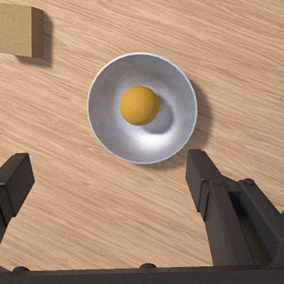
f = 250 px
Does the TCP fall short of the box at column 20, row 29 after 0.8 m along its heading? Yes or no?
no
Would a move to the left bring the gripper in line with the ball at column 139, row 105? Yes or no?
no
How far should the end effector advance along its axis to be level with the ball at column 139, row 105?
~23.9 cm
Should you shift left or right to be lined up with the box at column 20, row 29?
left
